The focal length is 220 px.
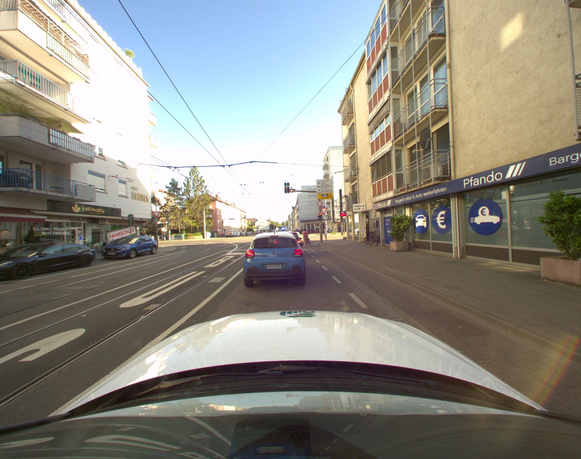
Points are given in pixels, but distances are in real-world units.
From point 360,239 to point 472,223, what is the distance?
11.3 metres

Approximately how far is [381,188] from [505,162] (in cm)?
695

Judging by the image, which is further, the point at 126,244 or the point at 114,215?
the point at 114,215

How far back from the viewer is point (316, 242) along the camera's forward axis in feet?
79.0

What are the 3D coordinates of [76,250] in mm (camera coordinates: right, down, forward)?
(-11737, 1160, 11724)

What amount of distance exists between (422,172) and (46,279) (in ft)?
52.4

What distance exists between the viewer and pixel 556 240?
459 cm

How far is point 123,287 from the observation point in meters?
6.32

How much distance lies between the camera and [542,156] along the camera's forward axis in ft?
16.7

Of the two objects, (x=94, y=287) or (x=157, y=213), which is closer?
(x=94, y=287)

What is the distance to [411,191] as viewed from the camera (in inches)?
408

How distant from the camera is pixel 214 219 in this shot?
69.7 m

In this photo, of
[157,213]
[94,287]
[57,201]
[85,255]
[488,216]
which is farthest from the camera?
[157,213]

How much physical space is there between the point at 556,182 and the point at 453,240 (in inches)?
136

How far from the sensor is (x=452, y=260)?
769 cm

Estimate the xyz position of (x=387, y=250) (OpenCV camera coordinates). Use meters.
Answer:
(5.07, 1.22, 11.82)

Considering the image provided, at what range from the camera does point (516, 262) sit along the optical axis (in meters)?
6.28

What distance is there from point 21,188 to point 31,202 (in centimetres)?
227

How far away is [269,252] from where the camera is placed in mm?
5710

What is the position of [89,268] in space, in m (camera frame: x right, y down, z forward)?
(-10.88, 2.10, 11.51)

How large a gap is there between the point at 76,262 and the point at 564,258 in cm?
1871

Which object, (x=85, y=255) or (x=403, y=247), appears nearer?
(x=403, y=247)

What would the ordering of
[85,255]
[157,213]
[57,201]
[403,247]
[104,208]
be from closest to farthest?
[403,247] → [85,255] → [57,201] → [104,208] → [157,213]
